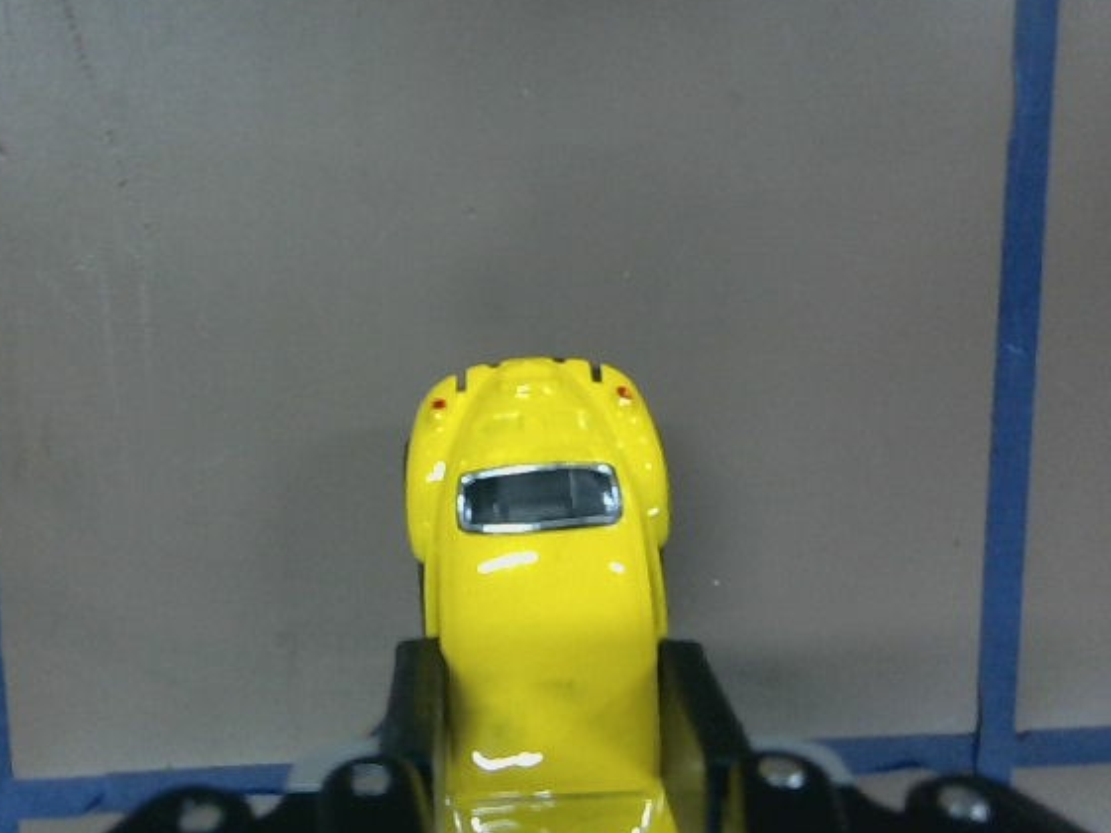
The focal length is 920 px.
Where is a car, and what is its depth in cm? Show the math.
Position in the image: (537, 465)
Edges: (537, 359), (537, 798)
Apparent size = 798 - 359 = 439 px
Real size ≈ 7.4 cm
Depth = focal length · real size / apparent size = 920 · 7.4 / 439 = 15.5 cm
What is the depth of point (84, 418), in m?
0.202
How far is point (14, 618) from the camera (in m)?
0.207
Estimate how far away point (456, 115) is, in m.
0.199
